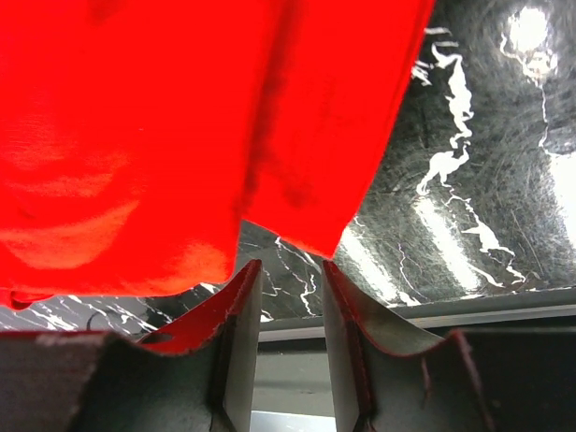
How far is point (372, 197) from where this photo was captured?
14.2 centimetres

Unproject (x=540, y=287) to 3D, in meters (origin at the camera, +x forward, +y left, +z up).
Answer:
(0.151, -0.107, -0.030)

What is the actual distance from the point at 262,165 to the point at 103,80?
0.197 feet

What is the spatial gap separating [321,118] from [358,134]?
13 mm

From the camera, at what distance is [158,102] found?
12.2 cm

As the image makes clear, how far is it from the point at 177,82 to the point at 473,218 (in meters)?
0.115

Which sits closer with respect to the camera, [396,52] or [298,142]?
[396,52]

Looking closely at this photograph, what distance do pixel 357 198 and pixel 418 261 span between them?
0.155 ft

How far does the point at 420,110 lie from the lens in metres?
0.112

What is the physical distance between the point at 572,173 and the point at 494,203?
2.4cm

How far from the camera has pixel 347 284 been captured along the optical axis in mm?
115

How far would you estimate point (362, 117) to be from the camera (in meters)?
0.115

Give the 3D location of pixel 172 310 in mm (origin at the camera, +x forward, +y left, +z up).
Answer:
(275, 87, -71)

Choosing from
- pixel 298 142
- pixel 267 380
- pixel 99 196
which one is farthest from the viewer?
pixel 267 380

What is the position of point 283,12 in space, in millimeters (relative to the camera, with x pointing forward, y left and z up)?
(98, 1, 54)

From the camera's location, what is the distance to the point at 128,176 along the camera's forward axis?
0.143m

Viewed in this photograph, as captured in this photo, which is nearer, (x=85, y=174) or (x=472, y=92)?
(x=472, y=92)

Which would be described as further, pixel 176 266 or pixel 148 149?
pixel 176 266

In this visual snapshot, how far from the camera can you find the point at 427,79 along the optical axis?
0.343 ft

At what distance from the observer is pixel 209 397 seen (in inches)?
2.42

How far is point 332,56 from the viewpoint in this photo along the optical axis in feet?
0.344

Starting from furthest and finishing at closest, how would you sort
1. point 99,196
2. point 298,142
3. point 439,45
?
point 99,196, point 298,142, point 439,45

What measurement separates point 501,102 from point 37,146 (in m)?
0.161
